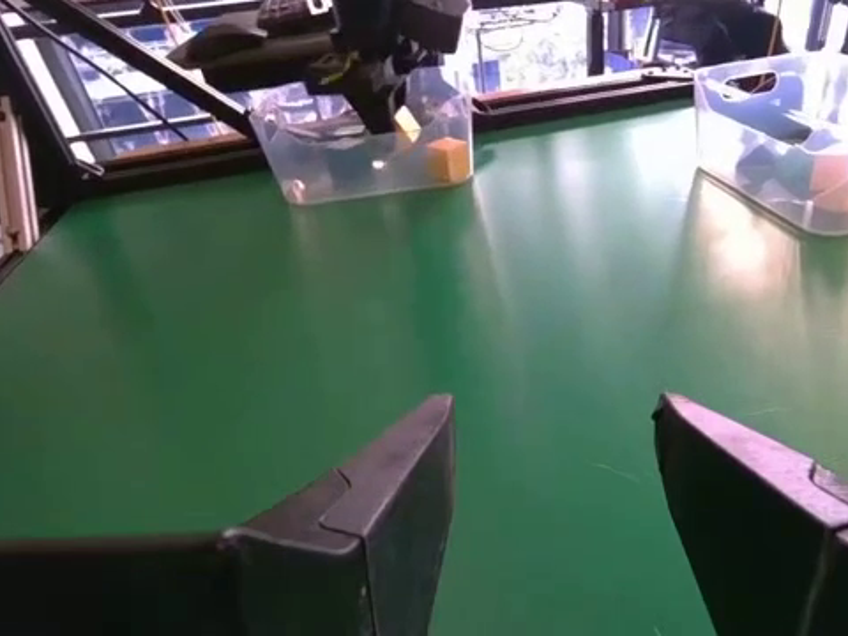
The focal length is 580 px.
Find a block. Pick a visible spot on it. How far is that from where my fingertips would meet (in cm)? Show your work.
Where the fingertips would meet: pixel (567, 419), depth ≈ 10.9 cm
Block: pixel (449, 151), depth ≈ 54.2 cm
Forward = object depth − fingertip depth = 54.2 − 10.9 = 43.3 cm
Right of the fingertips ≈ -6.8 cm
Down from the fingertips ≈ -17.8 cm
Total distance = √(forward² + right² + down²) = √(43.3² + (-6.8)² + (-17.8)²) = 47.3 cm
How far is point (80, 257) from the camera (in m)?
0.49
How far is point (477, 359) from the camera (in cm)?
33.4
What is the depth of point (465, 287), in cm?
40.3
